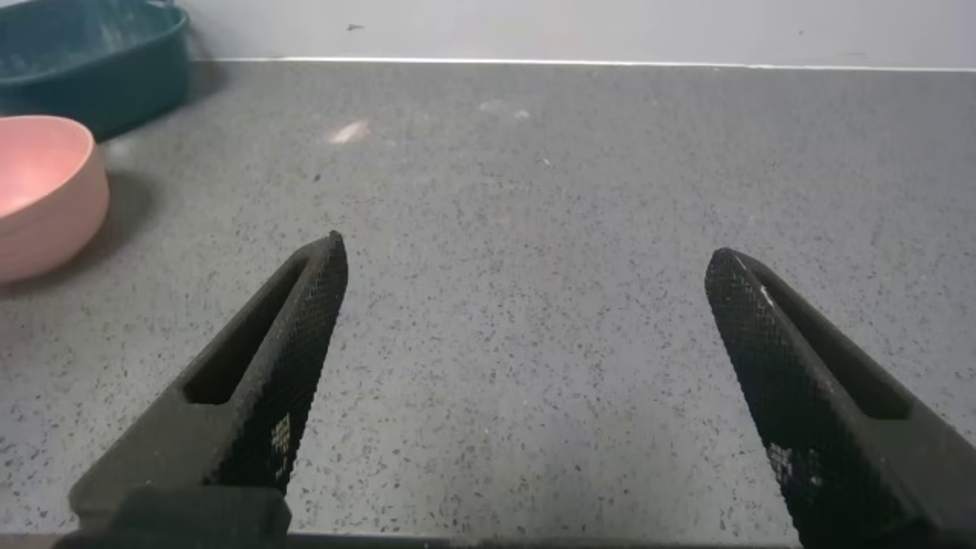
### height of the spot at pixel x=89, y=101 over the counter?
48mm.

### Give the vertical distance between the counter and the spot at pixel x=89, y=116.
33mm.

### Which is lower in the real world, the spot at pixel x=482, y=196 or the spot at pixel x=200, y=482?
The spot at pixel x=482, y=196.

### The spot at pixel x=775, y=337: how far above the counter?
179mm.

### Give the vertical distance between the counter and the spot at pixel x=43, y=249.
31mm.

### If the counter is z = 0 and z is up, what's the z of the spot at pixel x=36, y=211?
62mm.

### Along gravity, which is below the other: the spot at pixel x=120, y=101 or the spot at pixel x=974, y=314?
The spot at pixel x=974, y=314.

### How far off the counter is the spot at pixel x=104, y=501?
191mm.

